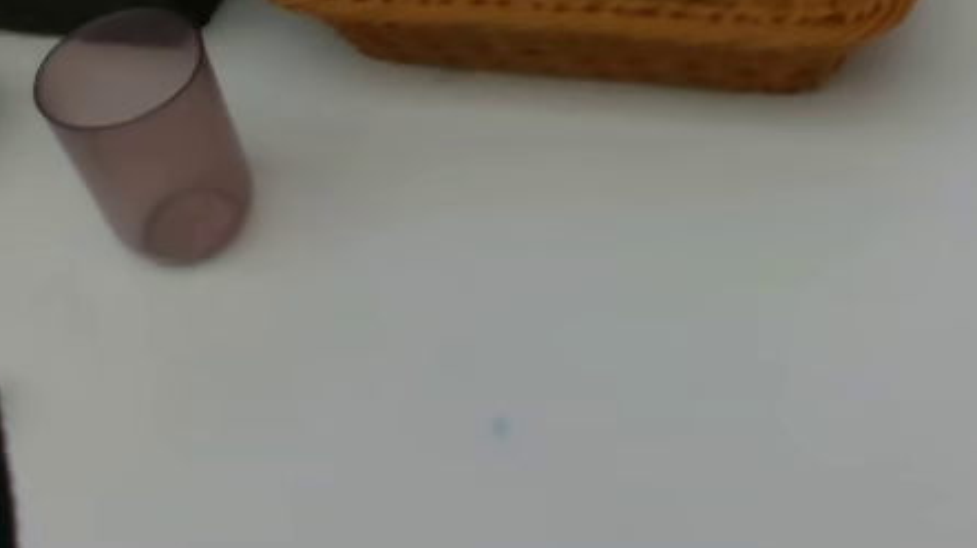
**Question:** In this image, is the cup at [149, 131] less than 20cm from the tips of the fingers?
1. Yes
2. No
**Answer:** 2.

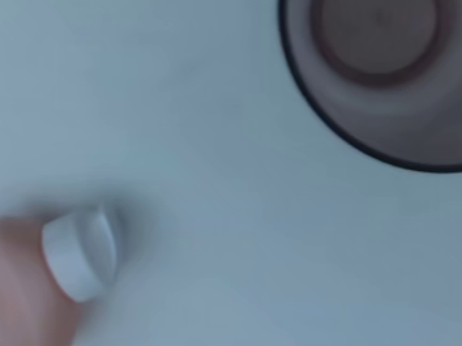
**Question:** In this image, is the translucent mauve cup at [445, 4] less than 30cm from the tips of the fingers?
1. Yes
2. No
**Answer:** 1.

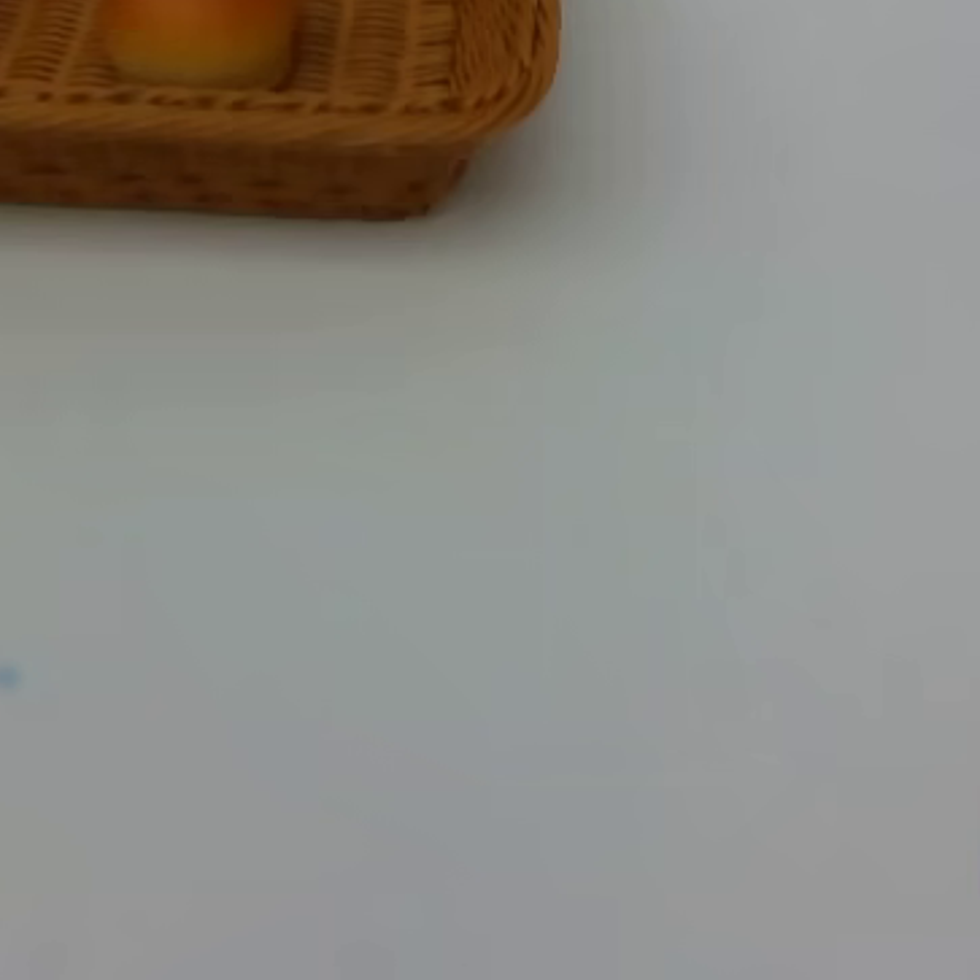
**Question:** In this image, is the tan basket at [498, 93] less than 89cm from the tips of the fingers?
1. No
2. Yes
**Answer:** 2.

